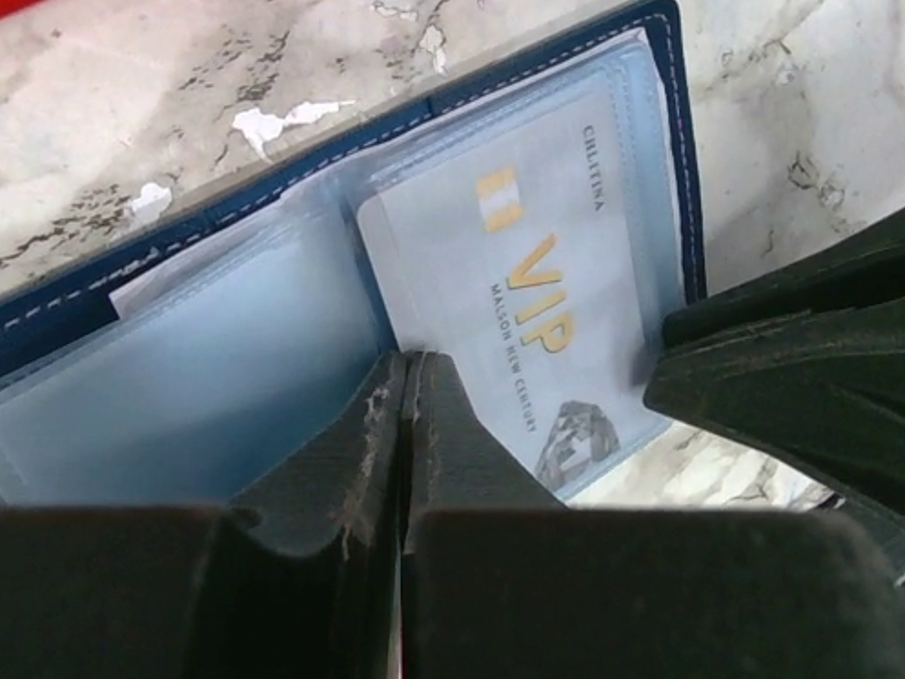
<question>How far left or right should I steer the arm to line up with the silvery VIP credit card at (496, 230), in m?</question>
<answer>About 0.016 metres to the right, I think.</answer>
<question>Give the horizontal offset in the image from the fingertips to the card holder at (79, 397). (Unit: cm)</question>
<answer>Probably 5.0 centimetres to the left.</answer>
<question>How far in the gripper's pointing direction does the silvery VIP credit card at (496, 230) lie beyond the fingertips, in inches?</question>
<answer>Around 0.9 inches forward.</answer>
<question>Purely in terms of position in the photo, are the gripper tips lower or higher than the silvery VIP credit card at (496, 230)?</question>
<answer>The gripper tips are lower in the photo.</answer>
